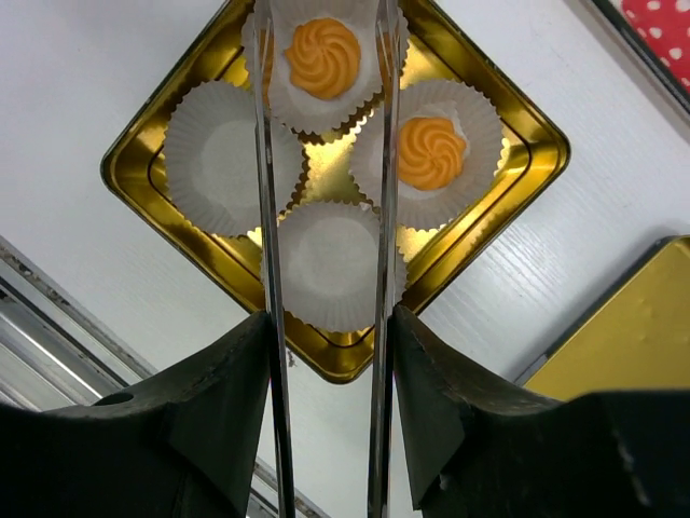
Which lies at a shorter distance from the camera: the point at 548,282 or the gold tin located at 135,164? The gold tin located at 135,164.
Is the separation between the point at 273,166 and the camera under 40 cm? yes
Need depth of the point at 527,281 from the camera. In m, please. Roughly 0.264 m.
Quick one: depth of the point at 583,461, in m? It's 0.035 m away.
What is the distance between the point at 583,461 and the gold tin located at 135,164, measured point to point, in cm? I get 23.6 cm.
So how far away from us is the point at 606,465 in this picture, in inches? That's 1.3 in.
